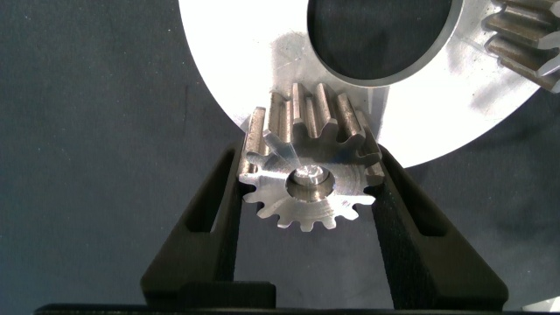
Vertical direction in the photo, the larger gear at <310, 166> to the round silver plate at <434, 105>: up.
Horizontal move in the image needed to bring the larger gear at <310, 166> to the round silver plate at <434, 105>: right.
